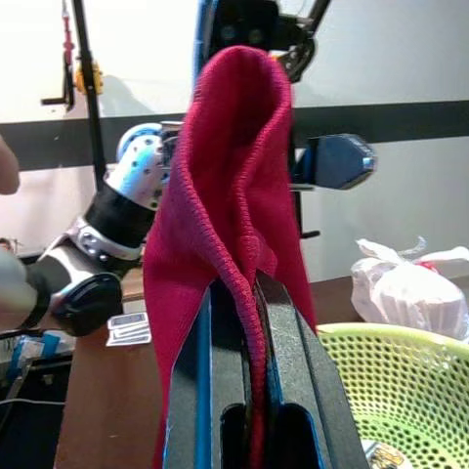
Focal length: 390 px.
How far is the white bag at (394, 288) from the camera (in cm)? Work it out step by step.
Real size ≈ 18.9 cm
Opposite edges: (352, 285), (463, 294)
Apparent size = √((463 − 352)² + (294 − 285)²) = 111 px
Depth = focal length × real size ÷ apparent size = 390 × 18.9 ÷ 111 = 66.4 cm
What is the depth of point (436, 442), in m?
0.438
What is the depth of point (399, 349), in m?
0.516
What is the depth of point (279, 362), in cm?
6.8
